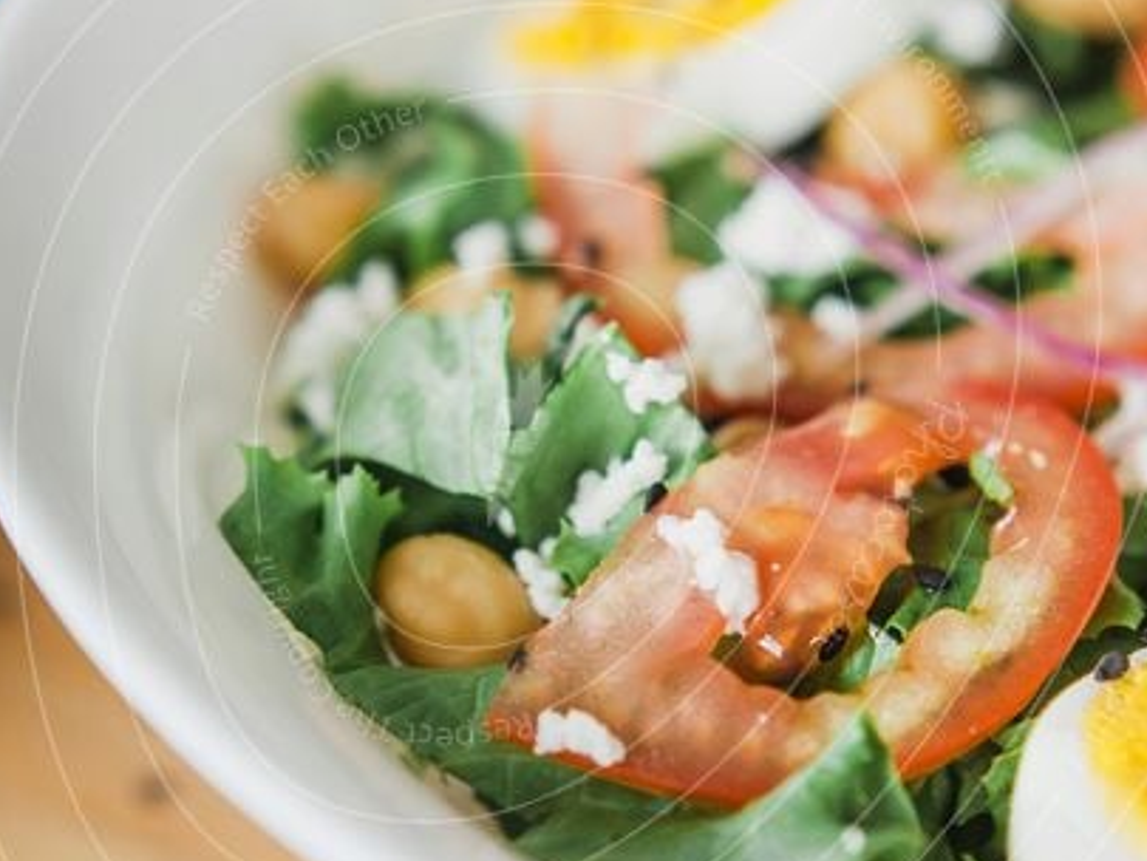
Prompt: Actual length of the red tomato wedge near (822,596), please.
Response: 5.0 cm.

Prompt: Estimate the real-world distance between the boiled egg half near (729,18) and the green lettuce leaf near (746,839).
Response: 8.2 cm.

